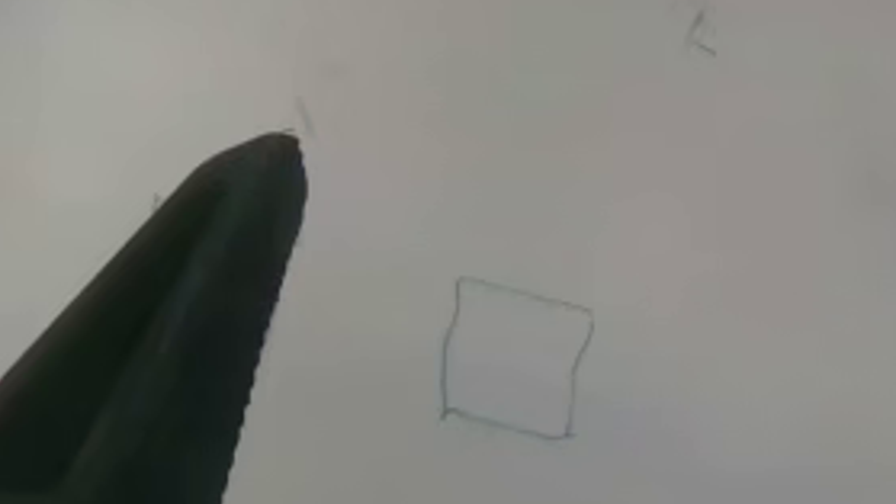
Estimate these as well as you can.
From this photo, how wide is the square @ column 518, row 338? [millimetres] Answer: 48 millimetres
